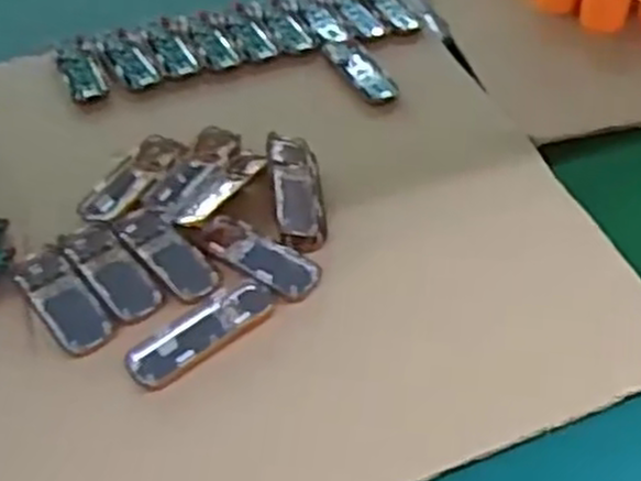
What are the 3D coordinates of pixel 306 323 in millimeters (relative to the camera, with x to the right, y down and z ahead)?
(-7, 46, 475)

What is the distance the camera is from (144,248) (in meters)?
0.513

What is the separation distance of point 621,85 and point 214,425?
0.395m

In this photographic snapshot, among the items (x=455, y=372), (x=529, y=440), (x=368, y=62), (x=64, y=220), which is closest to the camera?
(x=529, y=440)

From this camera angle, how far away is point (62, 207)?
540mm

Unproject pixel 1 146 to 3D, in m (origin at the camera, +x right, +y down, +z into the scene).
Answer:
(-0.216, -0.065, 0.597)

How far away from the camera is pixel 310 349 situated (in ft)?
1.537

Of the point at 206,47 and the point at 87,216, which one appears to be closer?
the point at 87,216

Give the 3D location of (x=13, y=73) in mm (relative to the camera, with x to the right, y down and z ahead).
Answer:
(-229, -127, 653)

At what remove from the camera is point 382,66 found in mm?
625

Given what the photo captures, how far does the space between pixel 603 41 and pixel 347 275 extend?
1.063 ft

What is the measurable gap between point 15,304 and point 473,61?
374 millimetres

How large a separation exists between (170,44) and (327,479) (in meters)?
0.370

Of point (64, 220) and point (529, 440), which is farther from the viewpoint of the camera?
point (64, 220)

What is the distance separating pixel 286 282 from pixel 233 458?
10.0cm

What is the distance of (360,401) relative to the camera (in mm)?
460

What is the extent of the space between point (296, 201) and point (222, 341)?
0.100 metres

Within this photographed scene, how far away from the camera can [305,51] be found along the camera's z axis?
25.51 inches

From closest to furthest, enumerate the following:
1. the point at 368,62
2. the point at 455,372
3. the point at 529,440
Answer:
the point at 529,440
the point at 455,372
the point at 368,62

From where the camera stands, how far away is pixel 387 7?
27.04 inches

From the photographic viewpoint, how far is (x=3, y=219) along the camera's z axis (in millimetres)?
538

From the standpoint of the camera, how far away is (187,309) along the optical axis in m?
0.480

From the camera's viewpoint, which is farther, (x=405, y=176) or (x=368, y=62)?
(x=368, y=62)
